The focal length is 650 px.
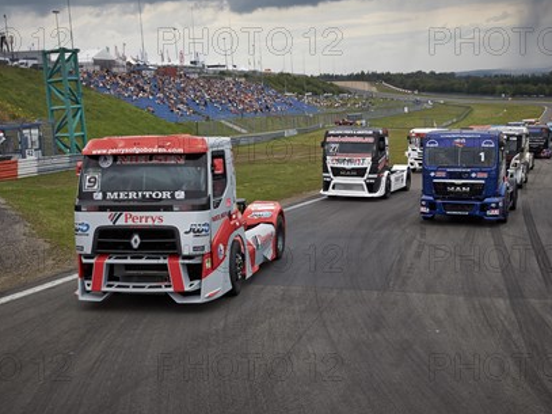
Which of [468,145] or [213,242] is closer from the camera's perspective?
[213,242]

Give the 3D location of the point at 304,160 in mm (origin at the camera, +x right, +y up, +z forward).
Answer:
(1841, 2976, 41742)

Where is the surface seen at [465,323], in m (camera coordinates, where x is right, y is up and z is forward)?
(2.70, -1.66, 9.22)

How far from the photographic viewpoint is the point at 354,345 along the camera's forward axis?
8.32 meters

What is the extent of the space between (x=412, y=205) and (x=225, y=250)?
43.1 ft

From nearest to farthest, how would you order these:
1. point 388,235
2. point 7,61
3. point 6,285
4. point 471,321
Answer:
point 471,321, point 6,285, point 388,235, point 7,61

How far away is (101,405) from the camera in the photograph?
6659 millimetres

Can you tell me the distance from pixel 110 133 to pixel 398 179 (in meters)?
33.8

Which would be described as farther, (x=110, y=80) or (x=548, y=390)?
(x=110, y=80)

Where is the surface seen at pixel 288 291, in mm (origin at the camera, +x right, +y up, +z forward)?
(210, -1429, 11101)

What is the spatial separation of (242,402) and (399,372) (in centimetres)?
191

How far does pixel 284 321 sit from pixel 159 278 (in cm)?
200

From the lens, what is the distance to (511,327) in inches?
355

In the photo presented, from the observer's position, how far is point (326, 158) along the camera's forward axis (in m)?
24.3

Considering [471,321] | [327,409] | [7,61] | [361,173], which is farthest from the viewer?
[7,61]

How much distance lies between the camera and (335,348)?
825 cm

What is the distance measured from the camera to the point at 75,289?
11386mm

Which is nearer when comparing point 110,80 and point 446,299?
point 446,299

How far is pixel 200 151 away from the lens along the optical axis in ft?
32.2

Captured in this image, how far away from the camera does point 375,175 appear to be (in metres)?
23.8

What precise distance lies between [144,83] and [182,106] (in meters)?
7.35

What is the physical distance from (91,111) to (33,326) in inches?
1948

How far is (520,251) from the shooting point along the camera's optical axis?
46.9 ft
